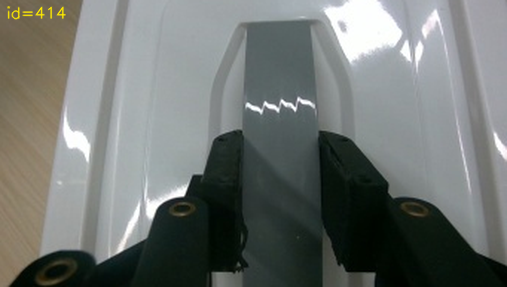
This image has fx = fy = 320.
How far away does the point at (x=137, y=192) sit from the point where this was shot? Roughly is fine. Roughly 0.16 m from the viewpoint.
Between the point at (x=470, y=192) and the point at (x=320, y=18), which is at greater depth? The point at (x=320, y=18), I'd say.
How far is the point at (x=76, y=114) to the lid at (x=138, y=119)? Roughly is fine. That's roughly 0.03 m.
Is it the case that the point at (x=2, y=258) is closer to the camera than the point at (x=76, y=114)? No.
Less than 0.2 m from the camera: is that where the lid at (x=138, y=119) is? Yes.
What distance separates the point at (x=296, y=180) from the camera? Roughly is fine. 0.10 m from the camera.
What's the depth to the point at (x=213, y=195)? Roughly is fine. Close to 0.08 m.
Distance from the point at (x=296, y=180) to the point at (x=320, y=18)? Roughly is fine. Estimated: 0.11 m.
